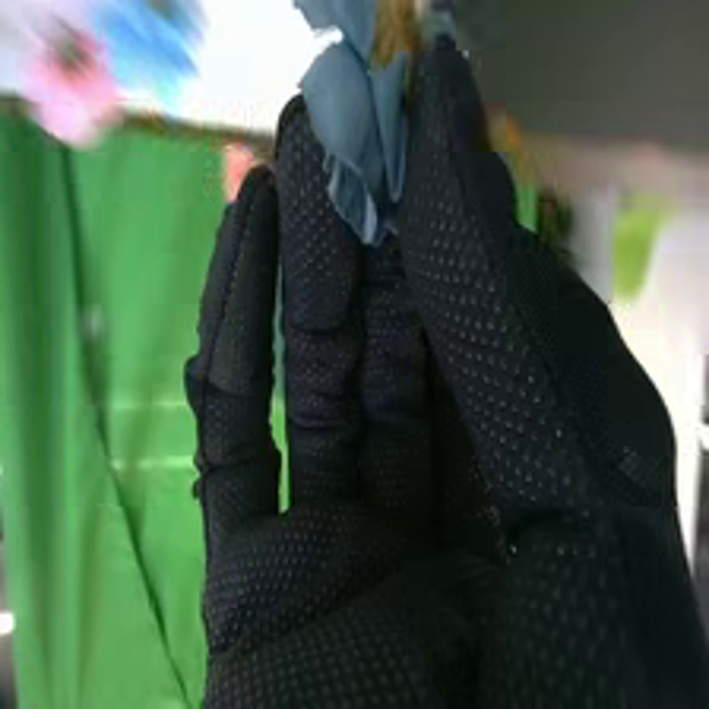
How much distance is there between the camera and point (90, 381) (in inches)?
44.66

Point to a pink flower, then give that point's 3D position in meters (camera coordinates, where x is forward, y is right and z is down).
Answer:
(71, 93), at (0.205, -0.165, -0.084)

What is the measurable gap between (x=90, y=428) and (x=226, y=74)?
47.88 inches

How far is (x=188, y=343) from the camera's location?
4.021 ft

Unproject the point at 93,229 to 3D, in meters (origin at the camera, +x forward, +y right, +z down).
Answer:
(1.113, -0.831, -0.217)

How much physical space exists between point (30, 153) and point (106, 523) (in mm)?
680

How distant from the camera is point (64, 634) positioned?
1.159 meters

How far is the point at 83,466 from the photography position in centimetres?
113.7

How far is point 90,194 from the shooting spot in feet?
3.637

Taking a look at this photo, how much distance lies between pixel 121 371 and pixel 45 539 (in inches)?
14.47

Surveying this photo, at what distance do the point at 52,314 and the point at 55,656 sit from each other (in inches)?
24.70

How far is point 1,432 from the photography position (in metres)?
1.072

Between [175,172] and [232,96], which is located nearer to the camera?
[232,96]

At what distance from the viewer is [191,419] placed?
4.082 ft

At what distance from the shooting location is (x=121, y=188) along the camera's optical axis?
1.137 meters

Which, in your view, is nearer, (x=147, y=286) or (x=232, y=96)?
(x=232, y=96)

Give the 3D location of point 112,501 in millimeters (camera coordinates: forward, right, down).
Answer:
(1171, -811, 278)
